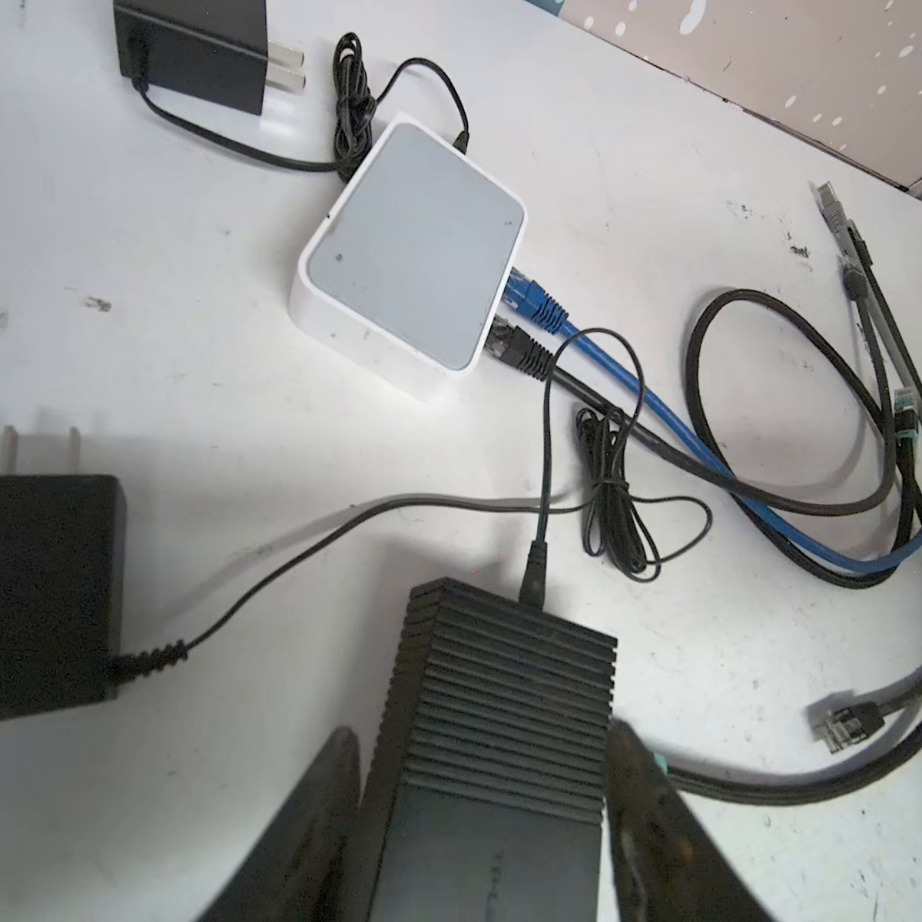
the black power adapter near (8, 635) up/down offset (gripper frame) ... 7 millimetres up
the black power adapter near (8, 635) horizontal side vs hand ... left
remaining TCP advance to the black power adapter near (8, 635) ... 19 millimetres
